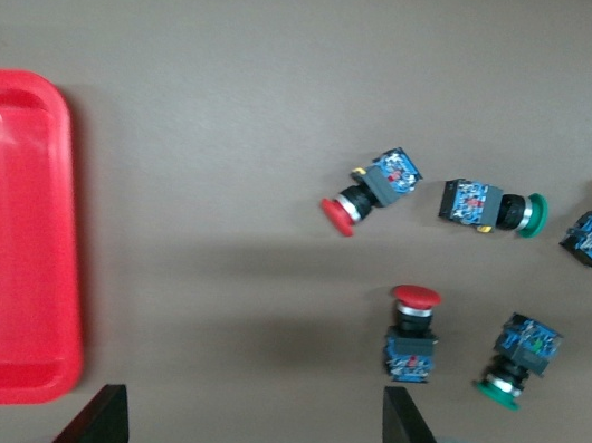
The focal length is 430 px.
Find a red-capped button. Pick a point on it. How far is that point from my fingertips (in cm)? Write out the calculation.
Where the fingertips would meet: pixel (256, 394), depth ≈ 16.4 cm
Red-capped button: pixel (420, 298), depth ≈ 35.5 cm
Ahead = object depth − fingertip depth = 35.5 − 16.4 = 19.1 cm
Right of the fingertips ≈ 12.2 cm
Down from the fingertips ≈ -0.7 cm
Distance = √(ahead² + right² + down²) = √(19.1² + 12.2² + (-0.7)²) = 22.7 cm
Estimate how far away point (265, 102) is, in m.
0.360
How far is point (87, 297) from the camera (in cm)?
36.9
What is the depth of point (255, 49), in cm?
35.5
